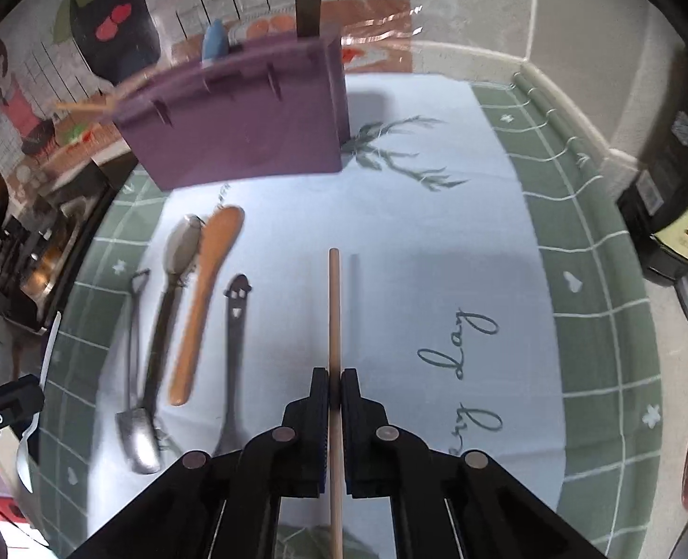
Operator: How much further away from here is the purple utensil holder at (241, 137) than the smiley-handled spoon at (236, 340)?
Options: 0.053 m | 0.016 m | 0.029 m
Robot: 0.029 m
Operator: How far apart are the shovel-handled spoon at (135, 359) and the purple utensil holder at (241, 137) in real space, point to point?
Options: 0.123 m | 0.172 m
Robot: 0.172 m
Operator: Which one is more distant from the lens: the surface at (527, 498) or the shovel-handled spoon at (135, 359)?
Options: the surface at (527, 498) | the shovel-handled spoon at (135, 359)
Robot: the shovel-handled spoon at (135, 359)
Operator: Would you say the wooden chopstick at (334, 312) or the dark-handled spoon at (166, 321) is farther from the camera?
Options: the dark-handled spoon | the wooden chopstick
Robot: the dark-handled spoon
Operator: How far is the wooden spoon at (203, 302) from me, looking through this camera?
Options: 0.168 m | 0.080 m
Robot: 0.168 m
